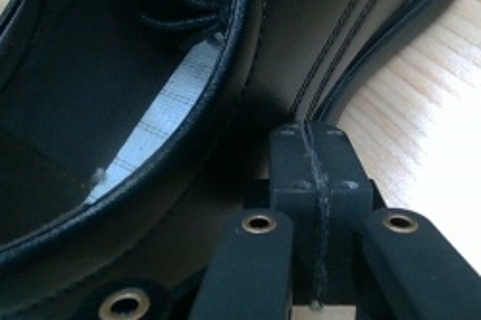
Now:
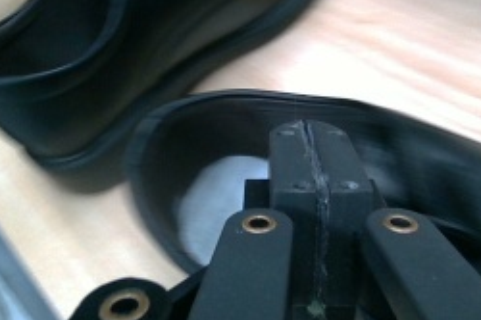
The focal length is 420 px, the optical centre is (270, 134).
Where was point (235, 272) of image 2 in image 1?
on the gripper
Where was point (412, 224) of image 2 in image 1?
on the gripper
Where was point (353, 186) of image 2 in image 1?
on the gripper
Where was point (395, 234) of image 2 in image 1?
on the gripper
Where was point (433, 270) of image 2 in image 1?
on the gripper
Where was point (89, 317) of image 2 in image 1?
on the gripper
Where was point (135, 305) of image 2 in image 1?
on the gripper
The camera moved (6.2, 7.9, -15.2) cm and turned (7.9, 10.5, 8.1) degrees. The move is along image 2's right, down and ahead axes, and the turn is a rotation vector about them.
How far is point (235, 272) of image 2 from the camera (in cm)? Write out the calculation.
Same point in image 1: it moves with the camera, so can't triangulate
Depth by eye ≈ 6.0 cm
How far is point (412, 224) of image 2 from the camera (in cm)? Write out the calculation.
Same point in image 1: it moves with the camera, so can't triangulate
Depth by eye ≈ 7.2 cm
